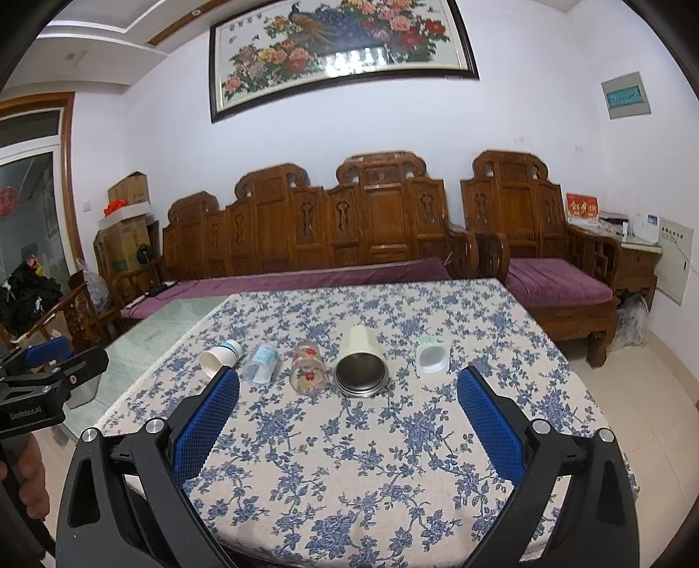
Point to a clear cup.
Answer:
[262, 363]

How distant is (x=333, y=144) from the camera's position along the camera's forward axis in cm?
144.9

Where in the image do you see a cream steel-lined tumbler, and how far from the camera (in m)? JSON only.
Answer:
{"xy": [361, 361], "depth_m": 0.459}

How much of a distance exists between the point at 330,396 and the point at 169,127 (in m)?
2.381

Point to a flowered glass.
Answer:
(308,369)

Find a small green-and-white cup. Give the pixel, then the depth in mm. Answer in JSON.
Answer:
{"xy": [431, 356], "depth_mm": 456}

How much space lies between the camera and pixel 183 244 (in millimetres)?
1778

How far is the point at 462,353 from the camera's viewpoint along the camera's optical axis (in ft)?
1.659

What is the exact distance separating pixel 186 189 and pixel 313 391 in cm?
199.7

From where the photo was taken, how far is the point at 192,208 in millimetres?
1711

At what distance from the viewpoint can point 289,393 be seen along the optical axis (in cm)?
46.6

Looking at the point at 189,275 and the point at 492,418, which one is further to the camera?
the point at 189,275

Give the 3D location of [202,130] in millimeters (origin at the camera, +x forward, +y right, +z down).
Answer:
(1514, -1085, -1225)

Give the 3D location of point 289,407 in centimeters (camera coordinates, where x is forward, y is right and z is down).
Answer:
(43.0, -10.1, 19.5)

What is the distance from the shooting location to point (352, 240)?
153.7cm

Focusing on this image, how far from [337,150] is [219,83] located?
1116 millimetres

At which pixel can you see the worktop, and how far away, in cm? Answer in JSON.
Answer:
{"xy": [393, 459], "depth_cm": 31.0}

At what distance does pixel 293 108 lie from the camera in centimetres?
139.1

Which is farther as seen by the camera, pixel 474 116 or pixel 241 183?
pixel 241 183

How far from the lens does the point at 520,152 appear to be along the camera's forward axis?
1.232 metres

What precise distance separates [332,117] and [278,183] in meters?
0.537

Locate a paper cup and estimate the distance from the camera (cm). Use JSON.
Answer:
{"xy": [221, 356], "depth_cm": 50.5}

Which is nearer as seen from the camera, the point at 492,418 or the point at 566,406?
the point at 492,418
